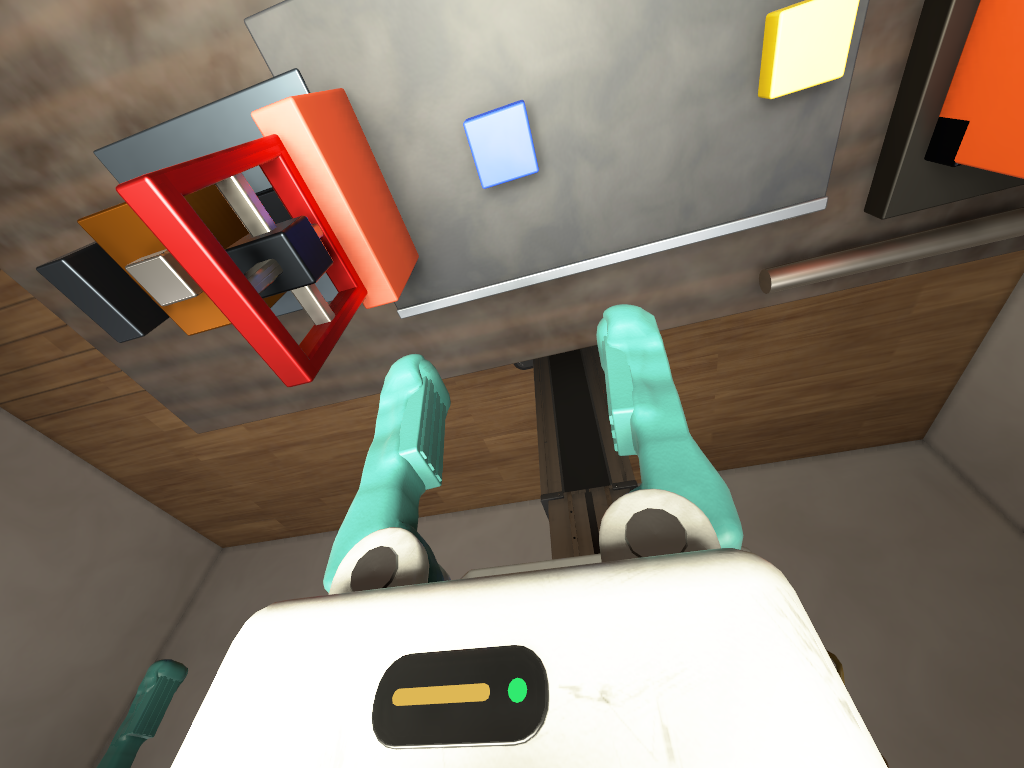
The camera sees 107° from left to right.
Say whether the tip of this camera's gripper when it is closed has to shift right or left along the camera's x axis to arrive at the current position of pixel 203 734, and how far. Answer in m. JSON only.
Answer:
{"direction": "left", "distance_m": 0.037}

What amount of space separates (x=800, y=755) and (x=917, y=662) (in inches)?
92.42

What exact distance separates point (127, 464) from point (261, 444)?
88.8 centimetres

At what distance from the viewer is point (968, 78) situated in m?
0.252

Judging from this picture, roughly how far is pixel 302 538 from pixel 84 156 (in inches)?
118.39

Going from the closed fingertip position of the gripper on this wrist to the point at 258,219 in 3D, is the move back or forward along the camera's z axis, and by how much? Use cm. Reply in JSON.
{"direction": "forward", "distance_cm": 6.6}

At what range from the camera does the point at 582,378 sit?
1166 mm

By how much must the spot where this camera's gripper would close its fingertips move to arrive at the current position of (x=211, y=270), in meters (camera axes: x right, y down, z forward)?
(-0.126, -0.039, 0.035)

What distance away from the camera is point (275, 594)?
8.148 feet

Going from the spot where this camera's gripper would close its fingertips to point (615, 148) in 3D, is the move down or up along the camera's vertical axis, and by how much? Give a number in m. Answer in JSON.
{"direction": "up", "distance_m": 0.169}

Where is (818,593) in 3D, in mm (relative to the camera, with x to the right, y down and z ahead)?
(1367, 935, 1715)

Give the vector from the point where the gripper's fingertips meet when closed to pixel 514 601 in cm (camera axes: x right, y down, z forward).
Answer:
(-0.2, 3.3, -7.7)

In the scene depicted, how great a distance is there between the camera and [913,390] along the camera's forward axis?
1.862 m

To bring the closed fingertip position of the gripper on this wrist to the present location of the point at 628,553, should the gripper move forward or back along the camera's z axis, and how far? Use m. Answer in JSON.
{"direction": "back", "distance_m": 0.062}

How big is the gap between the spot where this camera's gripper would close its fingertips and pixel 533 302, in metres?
0.289

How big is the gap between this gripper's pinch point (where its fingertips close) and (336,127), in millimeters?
224

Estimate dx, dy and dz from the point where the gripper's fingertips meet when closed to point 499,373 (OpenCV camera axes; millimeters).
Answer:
(-61, -42, 1684)

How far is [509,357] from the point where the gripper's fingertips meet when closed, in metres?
0.324

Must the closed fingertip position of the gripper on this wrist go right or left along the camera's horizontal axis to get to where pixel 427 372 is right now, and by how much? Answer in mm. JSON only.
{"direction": "left", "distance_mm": 28}

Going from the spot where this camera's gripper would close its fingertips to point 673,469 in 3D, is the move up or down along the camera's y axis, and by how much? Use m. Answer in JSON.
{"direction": "down", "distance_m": 0.023}
